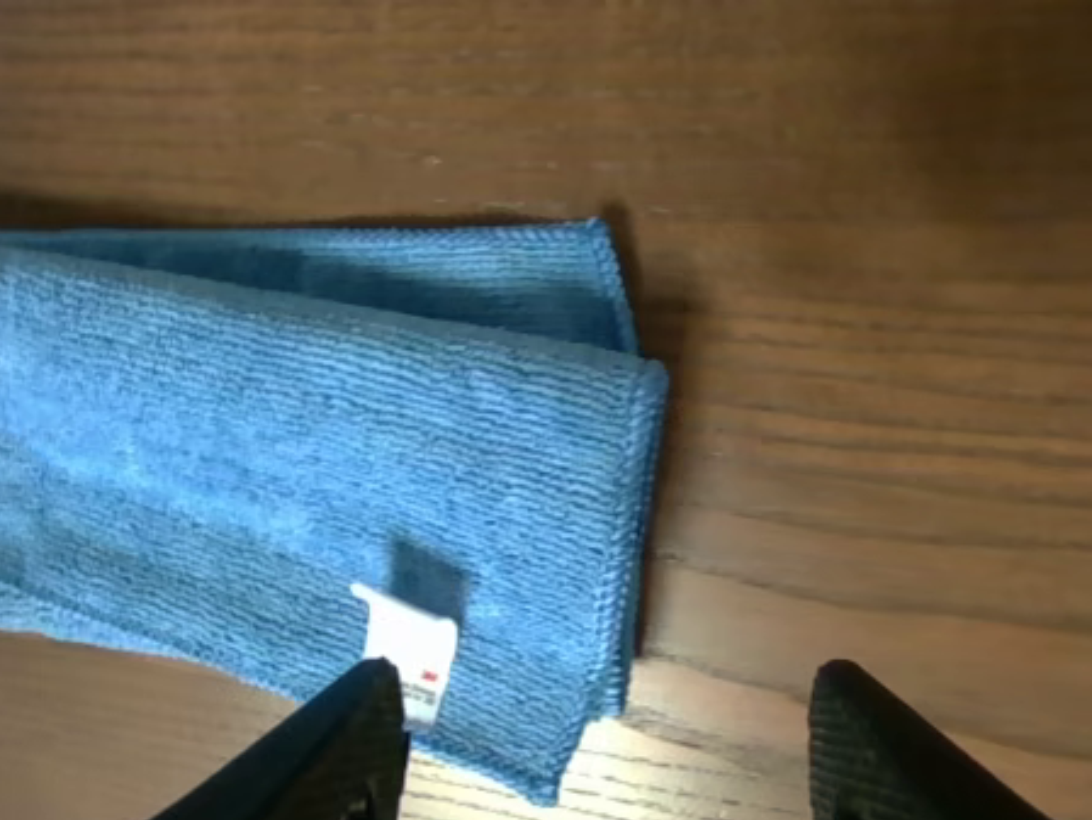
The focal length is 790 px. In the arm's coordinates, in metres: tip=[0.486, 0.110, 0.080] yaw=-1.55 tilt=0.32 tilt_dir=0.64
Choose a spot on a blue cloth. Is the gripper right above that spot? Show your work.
Blue cloth: at (176, 427)
Where the gripper would land: (673, 522)
Gap right in the image ≈ -0.113 m
Gap up in the image ≈ 0.021 m
Image right, in the arm's axes = (cos(yaw), sin(yaw)) = (cos(-1.55), sin(-1.55)) = (0.021, -1.000)
Image up, in the arm's axes = (-sin(yaw), cos(yaw)) = (1.000, 0.021)
Move = gap right × image right + gap up × image up = -0.113 × (0.021, -1.000) + 0.021 × (1.000, 0.021) = (0.019, 0.113) m
Goal = tip + move = (0.486, 0.110) + (0.019, 0.113) = (0.505, 0.223) m
Distance to move = √(0.019² + 0.113²) = 0.115 m
Lined up (within 0.02 m)? 0.115 ≥ 0.02, so no
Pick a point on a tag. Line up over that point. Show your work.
Tag: at (414, 636)
Where the gripper would land: (673, 522)
Gap right in the image ≈ -0.056 m
Gap up in the image ≈ -0.024 m
Image right, in the arm's axes = (cos(yaw), sin(yaw)) = (cos(-1.55), sin(-1.55)) = (0.021, -1.000)
Image up, in the arm's axes = (-sin(yaw), cos(yaw)) = (1.000, 0.021)
Move = gap right × image right + gap up × image up = -0.056 × (0.021, -1.000) + (-0.024) × (1.000, 0.021) = (-0.025, 0.055) m
Goal = tip + move = (0.486, 0.110) + (-0.025, 0.055) = (0.461, 0.165) m
Distance to move = √((-0.025)² + 0.055²) = 0.060 m
Lined up before the move (within 0.02 m)? 0.060 ≥ 0.02, so no
